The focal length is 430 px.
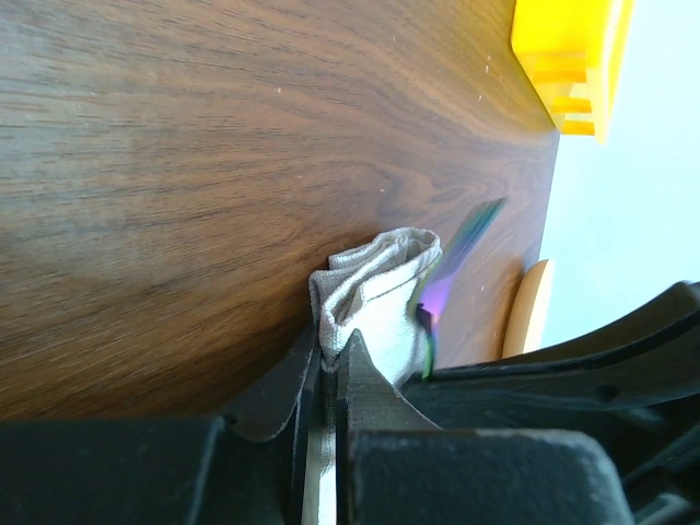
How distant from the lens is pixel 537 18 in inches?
11.15

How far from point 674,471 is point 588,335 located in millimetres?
54

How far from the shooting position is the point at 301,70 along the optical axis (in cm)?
12.2

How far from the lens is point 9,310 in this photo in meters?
0.071

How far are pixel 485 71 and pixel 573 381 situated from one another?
197 mm

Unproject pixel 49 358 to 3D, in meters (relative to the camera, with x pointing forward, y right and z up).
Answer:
(0.078, -0.057, -0.017)

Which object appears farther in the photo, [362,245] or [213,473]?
[362,245]

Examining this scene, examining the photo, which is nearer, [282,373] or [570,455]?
[570,455]

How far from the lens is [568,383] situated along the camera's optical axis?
0.157m

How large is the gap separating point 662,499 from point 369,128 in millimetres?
162

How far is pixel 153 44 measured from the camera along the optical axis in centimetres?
8.4

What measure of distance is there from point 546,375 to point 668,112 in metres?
0.642

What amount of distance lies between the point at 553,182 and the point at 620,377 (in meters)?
0.623

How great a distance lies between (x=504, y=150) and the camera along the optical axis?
13.77 inches

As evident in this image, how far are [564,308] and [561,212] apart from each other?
16.7 cm

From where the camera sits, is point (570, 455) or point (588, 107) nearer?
point (570, 455)

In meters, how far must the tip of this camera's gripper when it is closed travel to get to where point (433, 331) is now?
0.048

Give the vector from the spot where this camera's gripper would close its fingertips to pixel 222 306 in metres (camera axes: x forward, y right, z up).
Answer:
(-0.035, -0.028, 0.014)

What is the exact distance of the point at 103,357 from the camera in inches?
3.44

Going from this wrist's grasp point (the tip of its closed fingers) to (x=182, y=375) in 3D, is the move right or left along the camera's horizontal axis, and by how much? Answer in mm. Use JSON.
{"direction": "left", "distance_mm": 35}

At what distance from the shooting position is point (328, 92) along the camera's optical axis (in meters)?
0.135

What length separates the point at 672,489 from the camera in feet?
0.455

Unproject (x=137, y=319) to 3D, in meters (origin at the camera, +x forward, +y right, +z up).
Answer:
(0.092, -0.048, -0.012)

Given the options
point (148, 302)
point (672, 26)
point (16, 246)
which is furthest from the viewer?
point (672, 26)

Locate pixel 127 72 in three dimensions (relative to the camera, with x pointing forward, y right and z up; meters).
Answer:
(0.081, -0.044, 0.037)

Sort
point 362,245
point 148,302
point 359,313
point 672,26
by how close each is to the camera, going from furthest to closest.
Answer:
point 672,26 → point 362,245 → point 359,313 → point 148,302

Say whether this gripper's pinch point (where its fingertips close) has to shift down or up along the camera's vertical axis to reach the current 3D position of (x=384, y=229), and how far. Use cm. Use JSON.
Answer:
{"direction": "up", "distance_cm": 4.1}
